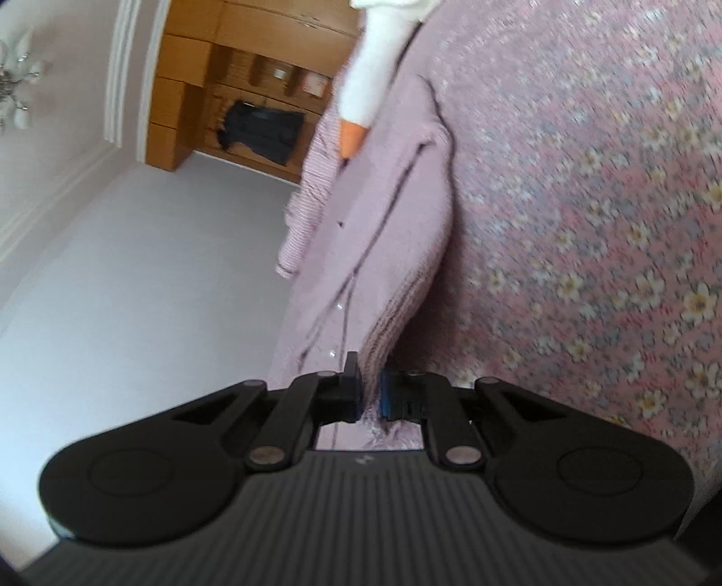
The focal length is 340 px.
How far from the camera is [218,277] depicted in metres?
2.65

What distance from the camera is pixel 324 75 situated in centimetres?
248.2

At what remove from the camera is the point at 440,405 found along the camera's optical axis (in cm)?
7.8

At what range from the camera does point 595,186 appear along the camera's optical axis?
3.89 inches

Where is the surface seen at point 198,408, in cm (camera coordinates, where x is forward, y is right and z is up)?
(7.5, -4.3, -3.3)

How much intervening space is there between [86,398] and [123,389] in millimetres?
298

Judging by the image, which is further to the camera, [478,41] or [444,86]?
[444,86]

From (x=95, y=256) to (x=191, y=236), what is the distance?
3.106 ft

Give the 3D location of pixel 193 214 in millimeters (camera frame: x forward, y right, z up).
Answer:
(2970, -1693, 658)

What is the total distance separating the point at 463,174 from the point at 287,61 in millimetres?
2897

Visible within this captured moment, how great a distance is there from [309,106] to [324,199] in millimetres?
2542

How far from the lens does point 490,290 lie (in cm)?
15.1

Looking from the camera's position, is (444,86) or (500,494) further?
(444,86)

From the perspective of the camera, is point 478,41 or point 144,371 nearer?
point 478,41

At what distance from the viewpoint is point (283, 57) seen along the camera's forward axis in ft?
7.65

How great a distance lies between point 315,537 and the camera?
38 millimetres

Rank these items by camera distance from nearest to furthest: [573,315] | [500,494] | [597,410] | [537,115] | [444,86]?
[500,494], [597,410], [573,315], [537,115], [444,86]

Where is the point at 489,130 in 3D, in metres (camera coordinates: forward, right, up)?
(0.184, 0.077, 0.094)

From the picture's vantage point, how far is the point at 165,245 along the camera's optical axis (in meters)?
2.61

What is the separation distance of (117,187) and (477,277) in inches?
150.30

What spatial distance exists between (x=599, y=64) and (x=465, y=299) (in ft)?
0.45

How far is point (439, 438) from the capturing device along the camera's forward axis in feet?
0.20

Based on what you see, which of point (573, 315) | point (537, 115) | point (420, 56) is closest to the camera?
point (573, 315)
